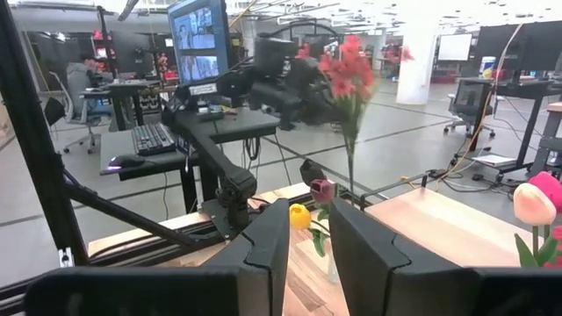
**Question:** Is the spot at pixel [234, 207] more distant from the camera than 150 cm?
a. Yes b. No
**Answer:** b

**Question:** Depth reading at the spot at pixel [209, 192]?
a. 115.1 cm b. 58.6 cm
**Answer:** a

**Question:** Who is nearer to the camera, the spot at pixel [304, 285] or the spot at pixel [406, 247]?
a. the spot at pixel [304, 285] b. the spot at pixel [406, 247]
**Answer:** b

**Question:** Give me the range from the camera to the spot at pixel [288, 175].
a. 318.8 cm b. 206.2 cm
**Answer:** a

**Question:** Give me the depth of the spot at pixel [140, 61].
a. 154.7 cm b. 335.0 cm
**Answer:** b

